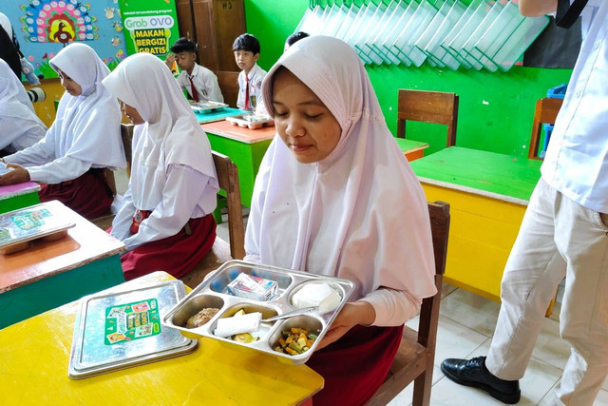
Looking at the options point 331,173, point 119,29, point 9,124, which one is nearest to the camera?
point 331,173

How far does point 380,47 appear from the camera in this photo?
3572 millimetres

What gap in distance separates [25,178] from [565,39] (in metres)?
3.00

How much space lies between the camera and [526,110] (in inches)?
115

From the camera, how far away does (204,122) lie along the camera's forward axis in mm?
3334

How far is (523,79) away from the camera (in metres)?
2.86

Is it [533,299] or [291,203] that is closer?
[291,203]

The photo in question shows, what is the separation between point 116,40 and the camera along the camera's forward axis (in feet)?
16.8

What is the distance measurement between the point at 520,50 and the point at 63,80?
9.12 ft

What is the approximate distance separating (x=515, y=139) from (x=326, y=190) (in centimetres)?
248

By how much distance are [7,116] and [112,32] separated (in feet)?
9.70

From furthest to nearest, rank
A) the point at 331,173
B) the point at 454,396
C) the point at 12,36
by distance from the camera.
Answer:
the point at 12,36 → the point at 454,396 → the point at 331,173

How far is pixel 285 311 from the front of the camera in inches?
30.6

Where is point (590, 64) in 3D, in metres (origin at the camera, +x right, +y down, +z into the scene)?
(0.75, -0.37, 1.12)

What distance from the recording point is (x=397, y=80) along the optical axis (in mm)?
3629

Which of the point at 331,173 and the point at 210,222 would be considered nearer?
the point at 331,173

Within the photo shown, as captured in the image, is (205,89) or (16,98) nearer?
(16,98)

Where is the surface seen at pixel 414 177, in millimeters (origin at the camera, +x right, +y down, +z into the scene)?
(266, -62, 1023)

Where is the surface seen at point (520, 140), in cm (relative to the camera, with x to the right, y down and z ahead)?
(153, -44, 301)

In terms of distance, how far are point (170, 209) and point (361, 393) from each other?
978 millimetres

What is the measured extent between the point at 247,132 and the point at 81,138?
1.06 m

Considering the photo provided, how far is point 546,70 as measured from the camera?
2.73 metres

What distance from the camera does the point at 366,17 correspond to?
363 centimetres
